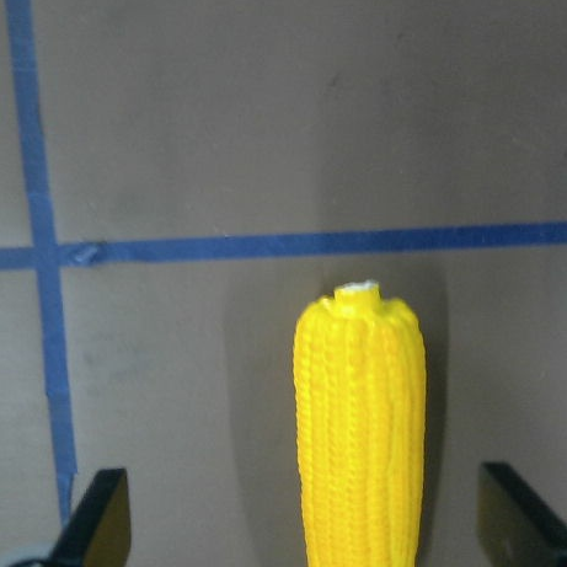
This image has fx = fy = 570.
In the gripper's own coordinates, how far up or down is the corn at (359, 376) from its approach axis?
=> up: 1.6 cm
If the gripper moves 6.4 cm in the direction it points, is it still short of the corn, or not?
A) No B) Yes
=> A)
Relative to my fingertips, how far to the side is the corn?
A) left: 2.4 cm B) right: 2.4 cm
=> B)
